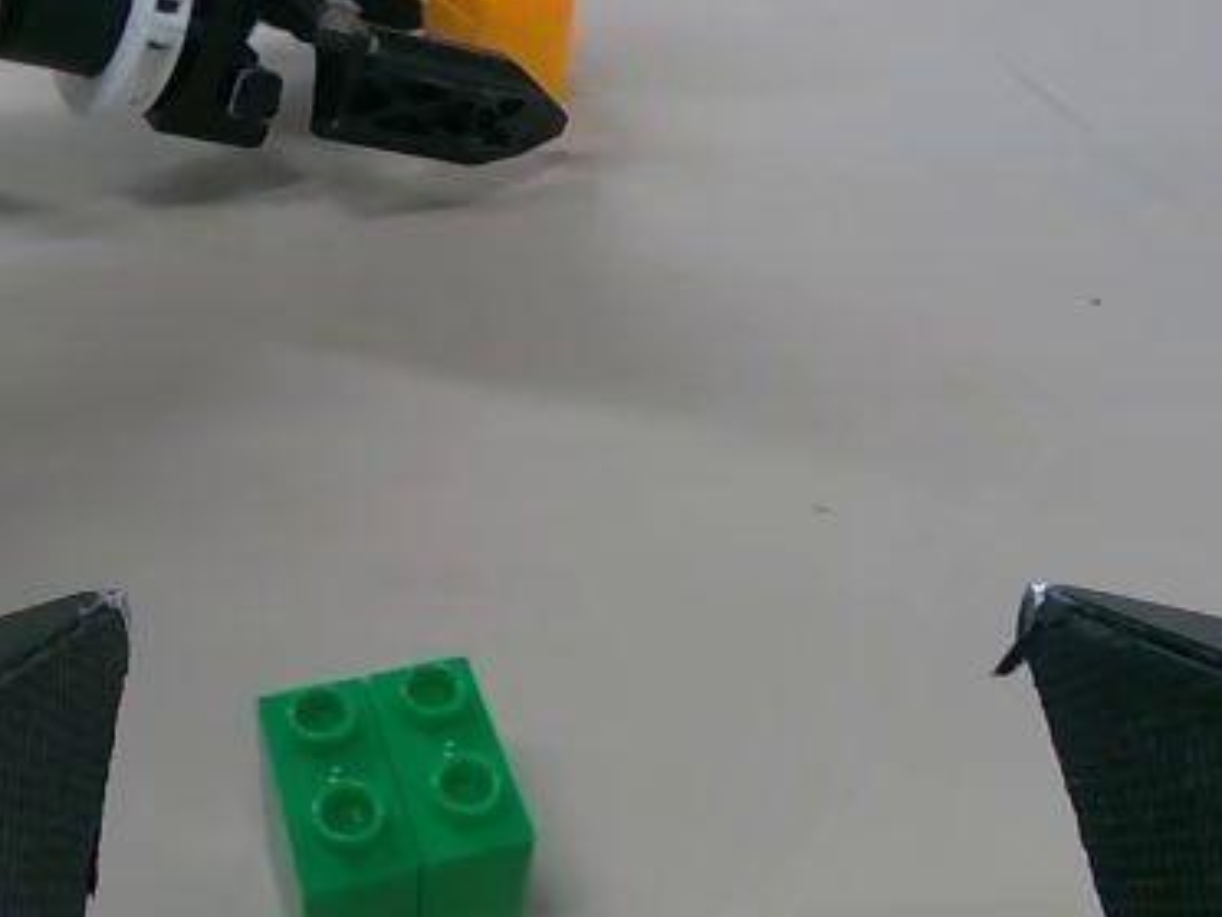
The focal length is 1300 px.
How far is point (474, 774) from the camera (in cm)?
17.0
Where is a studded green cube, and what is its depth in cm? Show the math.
Position in the image: (399, 829)
Edge pixels: (275, 861), (524, 800)
Apparent size = sqrt((524 - 275)^2 + (861 - 800)^2) = 256 px
Real size ≈ 3.3 cm
Distance from the camera = focal length * real size / apparent size = 1300 * 3.3 / 256 = 16.8 cm
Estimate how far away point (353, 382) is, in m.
0.28
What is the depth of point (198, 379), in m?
0.27
